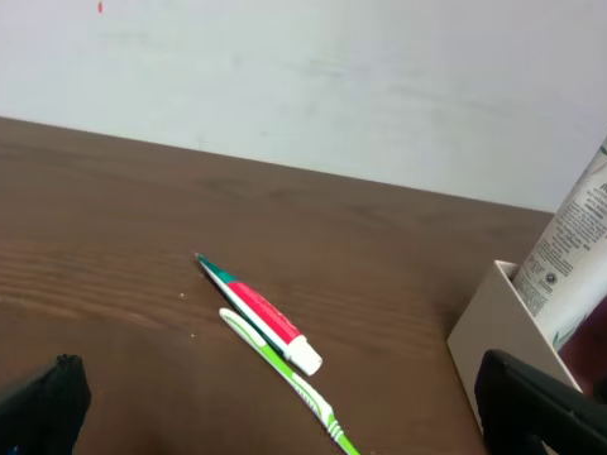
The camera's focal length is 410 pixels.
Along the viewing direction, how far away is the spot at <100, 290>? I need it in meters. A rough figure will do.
Approximately 0.33 m

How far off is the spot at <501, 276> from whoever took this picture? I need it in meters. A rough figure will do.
Approximately 0.31 m

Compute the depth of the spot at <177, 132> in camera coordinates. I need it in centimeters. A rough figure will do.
Approximately 59 cm

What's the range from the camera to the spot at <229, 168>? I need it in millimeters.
Approximately 576 mm

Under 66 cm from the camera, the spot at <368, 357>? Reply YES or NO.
YES

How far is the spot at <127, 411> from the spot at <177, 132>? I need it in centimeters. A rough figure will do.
Approximately 43 cm

